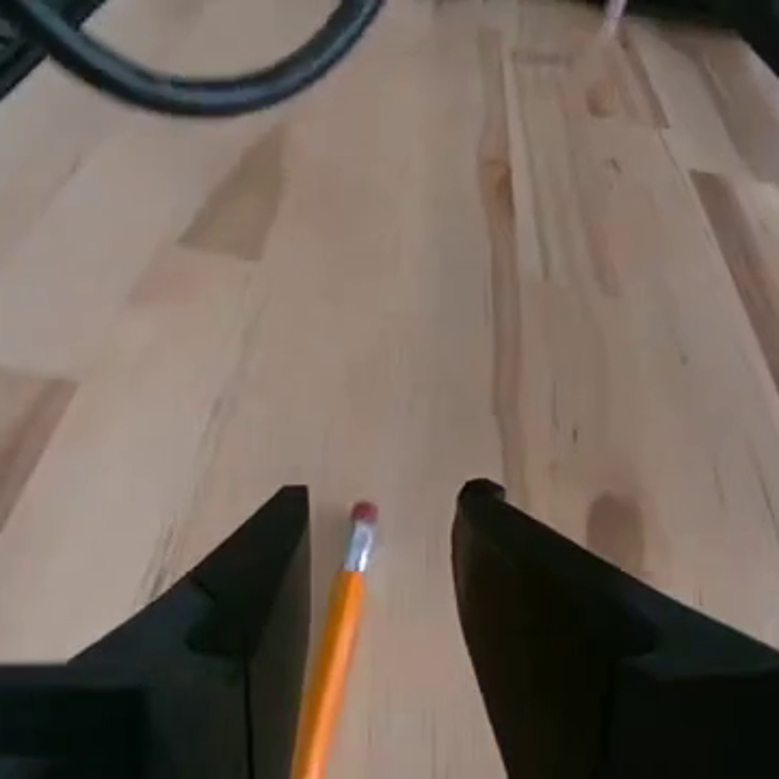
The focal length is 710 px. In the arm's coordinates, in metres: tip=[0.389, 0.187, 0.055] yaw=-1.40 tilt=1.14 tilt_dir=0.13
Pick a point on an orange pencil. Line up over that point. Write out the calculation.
Orange pencil: pixel (321, 706)
Spot straight below the gripper: (351, 679)
Offset right in the picture ≈ -0.007 m
Offset up in the picture ≈ -0.007 m
Picture right, in the arm's axes = (cos(yaw), sin(yaw)) = (cos(-1.40), sin(-1.40)) = (0.170, -0.985)
Picture up, in the arm's axes = (-sin(yaw), cos(yaw)) = (0.985, 0.170)
Move = offset right × picture right + offset up × picture up = -0.007 × (0.170, -0.985) + (-0.007) × (0.985, 0.170) = (-0.008, 0.006) m
New position = tip + move = (0.389, 0.187) + (-0.008, 0.006) = (0.381, 0.193) m
Distance to move = √((-0.008)² + 0.006²) = 0.010 m
Already lined up (within 0.02 m)? 0.010 < 0.02, so yes
